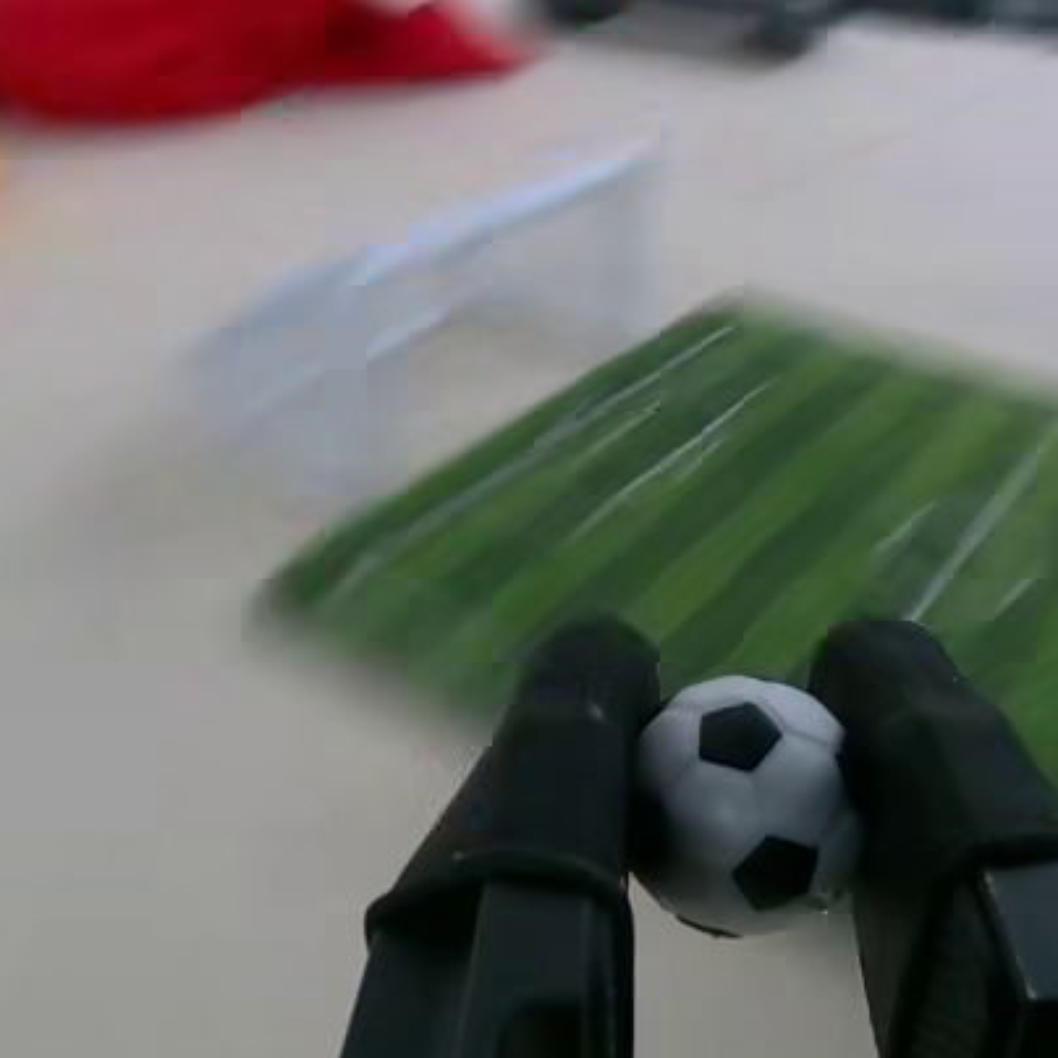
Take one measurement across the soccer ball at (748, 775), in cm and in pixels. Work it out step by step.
Actual size ≈ 2.0 cm
Endpoints: (743, 936), (751, 680)
Size in the image = sqrt((751 - 743)^2 + (936 - 680)^2) = 256 px
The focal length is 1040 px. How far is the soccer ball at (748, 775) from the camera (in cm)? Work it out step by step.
Distance = focal length * actual size / size in the image = 1040 * 2.0 / 256 = 8.1 cm
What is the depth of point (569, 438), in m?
0.290
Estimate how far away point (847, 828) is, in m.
0.079
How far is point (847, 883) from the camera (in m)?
0.080
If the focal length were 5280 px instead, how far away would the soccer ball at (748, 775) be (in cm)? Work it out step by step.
Distance = focal length * actual size / size in the image = 5280 * 2.0 / 256 = 41.2 cm
